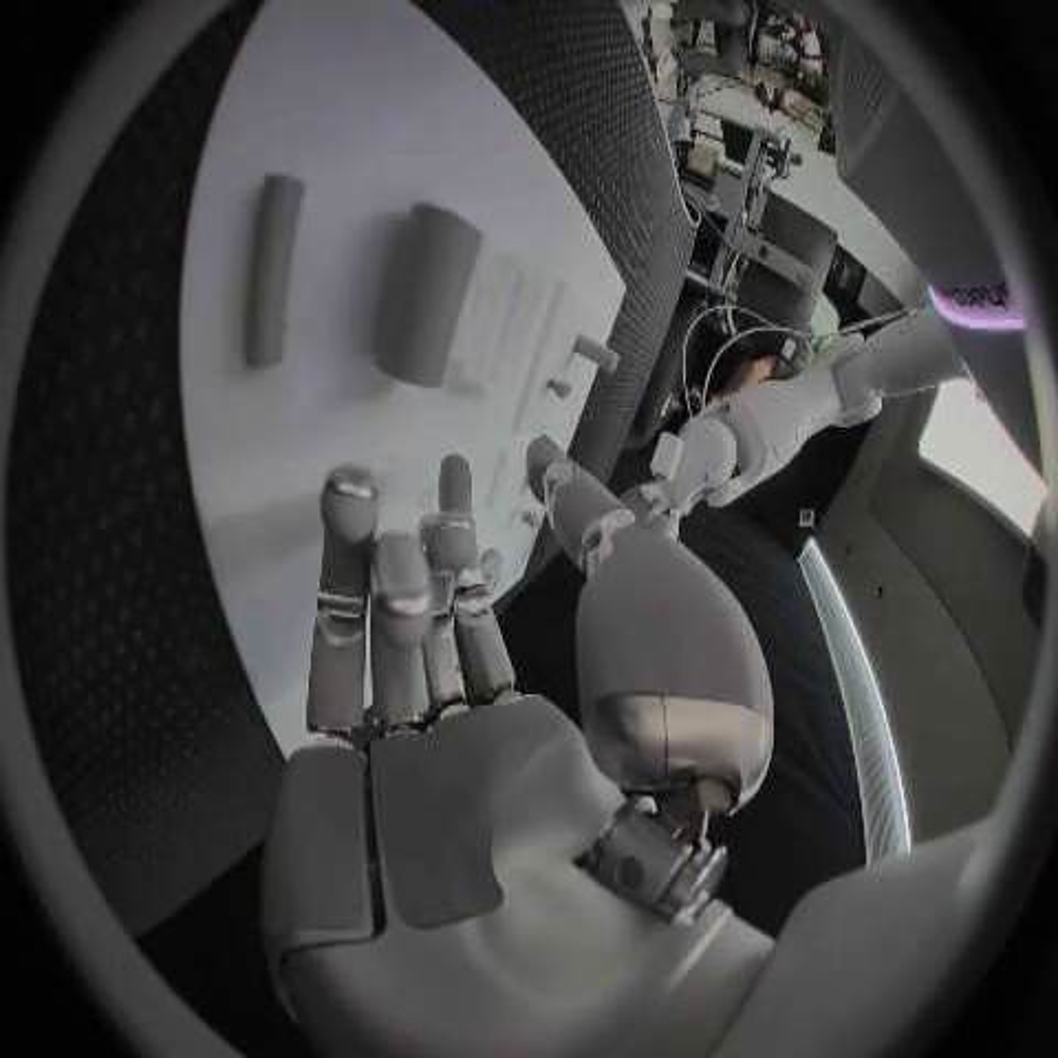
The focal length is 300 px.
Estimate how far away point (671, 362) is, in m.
1.204
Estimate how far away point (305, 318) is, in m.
0.087
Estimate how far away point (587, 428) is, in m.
0.436
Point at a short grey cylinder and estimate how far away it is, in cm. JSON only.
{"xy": [424, 296], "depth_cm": 9.7}
